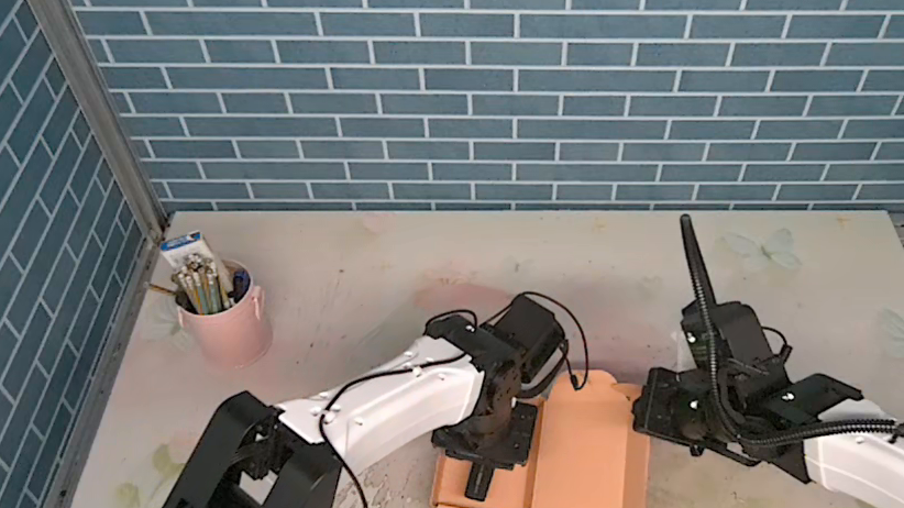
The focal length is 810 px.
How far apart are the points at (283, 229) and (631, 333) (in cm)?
54.5
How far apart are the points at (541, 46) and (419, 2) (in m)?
0.163
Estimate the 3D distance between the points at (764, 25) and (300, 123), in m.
0.635
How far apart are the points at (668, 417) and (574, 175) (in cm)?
51.4
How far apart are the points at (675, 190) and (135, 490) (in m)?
0.845
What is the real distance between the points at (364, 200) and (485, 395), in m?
0.650
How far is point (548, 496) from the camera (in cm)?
90.4
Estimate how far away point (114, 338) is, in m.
1.155
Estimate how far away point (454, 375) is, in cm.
63.4
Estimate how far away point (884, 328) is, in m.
1.118
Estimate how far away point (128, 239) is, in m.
1.209
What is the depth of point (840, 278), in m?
1.192
